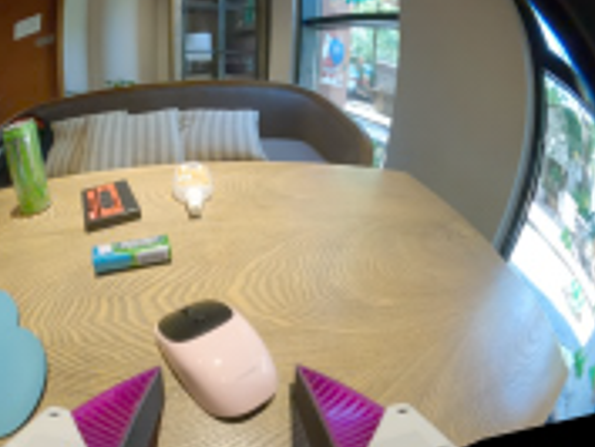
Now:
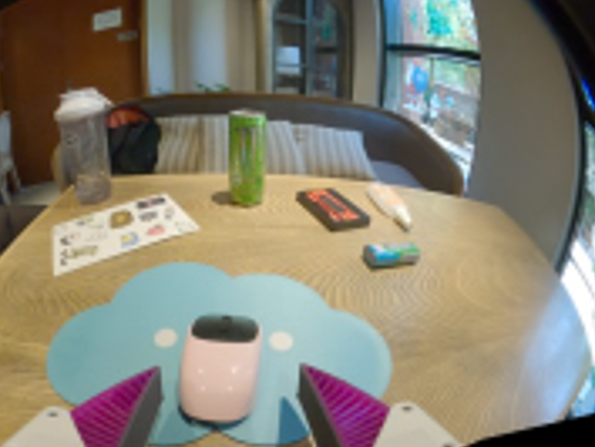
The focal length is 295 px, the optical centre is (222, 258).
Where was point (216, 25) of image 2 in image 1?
[129, 19]
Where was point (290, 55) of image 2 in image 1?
[201, 41]
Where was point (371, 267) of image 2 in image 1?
[99, 273]
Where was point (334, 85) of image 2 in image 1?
[253, 67]
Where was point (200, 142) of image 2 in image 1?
[82, 143]
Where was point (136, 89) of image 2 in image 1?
[51, 92]
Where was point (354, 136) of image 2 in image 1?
[247, 115]
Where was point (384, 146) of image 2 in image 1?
[283, 122]
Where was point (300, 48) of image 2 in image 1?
[212, 34]
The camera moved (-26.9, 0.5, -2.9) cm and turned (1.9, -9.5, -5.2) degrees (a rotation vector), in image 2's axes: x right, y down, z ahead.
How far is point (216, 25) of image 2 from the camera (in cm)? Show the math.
In image 1: (129, 19)
Lens distortion: too large to triangulate
Depth ≈ 208.1 cm
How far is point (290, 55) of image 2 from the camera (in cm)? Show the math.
In image 1: (201, 41)
Lens distortion: too large to triangulate
Depth ≈ 198.9 cm
